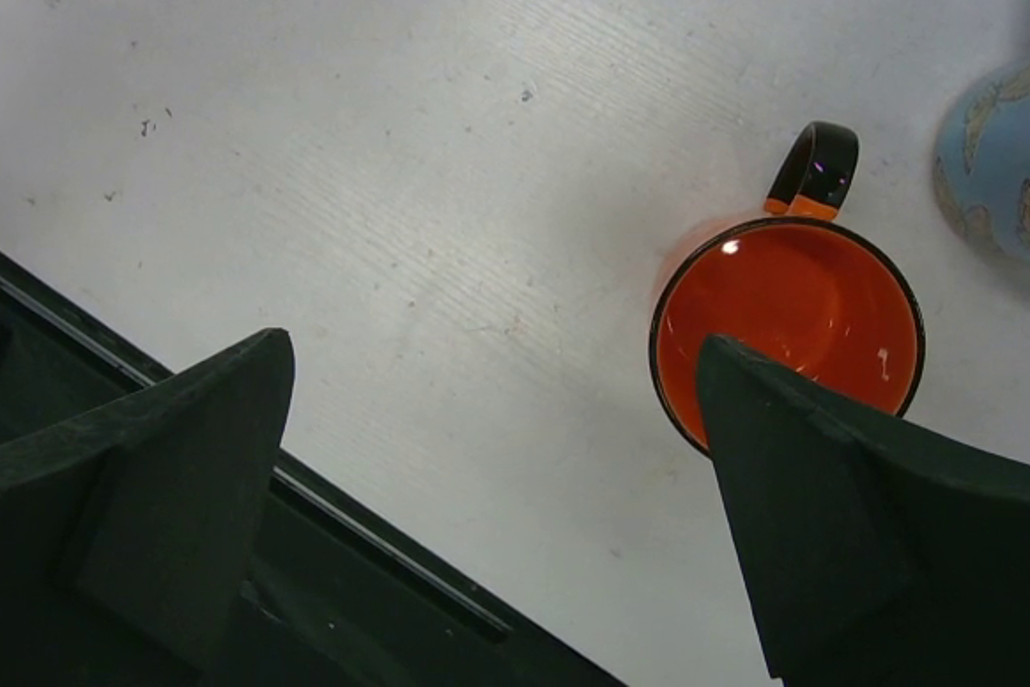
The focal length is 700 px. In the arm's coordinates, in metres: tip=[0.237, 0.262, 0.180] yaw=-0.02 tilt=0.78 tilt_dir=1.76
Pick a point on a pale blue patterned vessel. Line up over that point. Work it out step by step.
Pale blue patterned vessel: at (1004, 174)
Where the gripper would land: (577, 260)
Offset right in the image ~ 0.148 m
Offset up in the image ~ 0.040 m
Image right, in the arm's axes = (cos(yaw), sin(yaw)) = (cos(-0.02), sin(-0.02)) = (1.000, -0.020)
Image up, in the arm's axes = (-sin(yaw), cos(yaw)) = (0.020, 1.000)
Move = offset right * image right + offset up * image up = 0.148 * (1.000, -0.020) + 0.040 * (0.020, 1.000) = (0.149, 0.037) m
New position = tip + move = (0.237, 0.262) + (0.149, 0.037) = (0.386, 0.299) m
Distance to move = sqrt(0.149**2 + 0.037**2) = 0.154 m
Lined up already (within 0.02 m)? 0.154 >= 0.02, so no
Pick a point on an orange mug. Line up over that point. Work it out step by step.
Orange mug: at (781, 278)
Where the gripper would land: (577, 260)
Offset right in the image ~ 0.089 m
Offset up in the image ~ -0.005 m
Image right, in the arm's axes = (cos(yaw), sin(yaw)) = (cos(-0.02), sin(-0.02)) = (1.000, -0.020)
Image up, in the arm's axes = (-sin(yaw), cos(yaw)) = (0.020, 1.000)
Move = offset right * image right + offset up * image up = 0.089 * (1.000, -0.020) + (-0.005) * (0.020, 1.000) = (0.089, -0.007) m
New position = tip + move = (0.237, 0.262) + (0.089, -0.007) = (0.326, 0.255) m
Distance to move = sqrt(0.089**2 + (-0.007)**2) = 0.089 m
Lined up already (within 0.02 m)? 0.089 >= 0.02, so no
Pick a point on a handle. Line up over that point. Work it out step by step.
Handle: at (816, 174)
Where the gripper would land: (577, 260)
Offset right in the image ~ 0.086 m
Offset up in the image ~ 0.039 m
Image right, in the arm's axes = (cos(yaw), sin(yaw)) = (cos(-0.02), sin(-0.02)) = (1.000, -0.020)
Image up, in the arm's axes = (-sin(yaw), cos(yaw)) = (0.020, 1.000)
Move = offset right * image right + offset up * image up = 0.086 * (1.000, -0.020) + 0.039 * (0.020, 1.000) = (0.087, 0.037) m
New position = tip + move = (0.237, 0.262) + (0.087, 0.037) = (0.324, 0.299) m
Distance to move = sqrt(0.087**2 + 0.037**2) = 0.095 m
Lined up already (within 0.02 m)? 0.095 >= 0.02, so no
